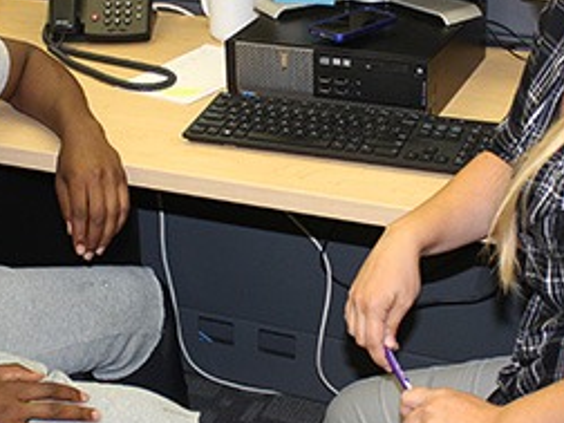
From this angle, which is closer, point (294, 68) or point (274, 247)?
point (294, 68)

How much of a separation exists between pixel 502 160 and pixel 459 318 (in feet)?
2.61

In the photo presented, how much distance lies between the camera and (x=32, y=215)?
211 centimetres

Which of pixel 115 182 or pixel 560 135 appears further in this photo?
pixel 115 182

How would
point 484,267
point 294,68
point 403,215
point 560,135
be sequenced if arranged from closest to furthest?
point 560,135 → point 403,215 → point 294,68 → point 484,267

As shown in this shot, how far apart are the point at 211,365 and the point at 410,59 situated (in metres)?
0.99

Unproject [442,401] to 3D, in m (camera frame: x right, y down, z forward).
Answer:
(0.16, 0.19, 1.29)

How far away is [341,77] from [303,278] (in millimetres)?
668

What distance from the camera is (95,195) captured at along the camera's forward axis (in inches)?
64.5

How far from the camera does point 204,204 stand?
94.8 inches

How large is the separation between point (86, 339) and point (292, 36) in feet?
1.65

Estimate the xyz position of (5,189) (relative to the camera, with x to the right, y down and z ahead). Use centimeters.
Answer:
(-44, -4, 209)

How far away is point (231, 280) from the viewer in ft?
8.07

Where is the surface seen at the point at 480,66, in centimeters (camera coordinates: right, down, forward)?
(30, -22, 197)

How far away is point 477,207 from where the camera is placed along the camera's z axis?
1502mm

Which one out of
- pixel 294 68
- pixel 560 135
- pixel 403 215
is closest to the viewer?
pixel 560 135

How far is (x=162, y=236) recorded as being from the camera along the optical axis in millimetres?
2466

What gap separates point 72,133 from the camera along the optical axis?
170cm

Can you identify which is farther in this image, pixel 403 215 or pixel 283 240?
pixel 283 240

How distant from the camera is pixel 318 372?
244cm

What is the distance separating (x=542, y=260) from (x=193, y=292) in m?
1.29

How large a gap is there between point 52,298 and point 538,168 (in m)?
0.76

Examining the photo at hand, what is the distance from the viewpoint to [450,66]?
1.83 m
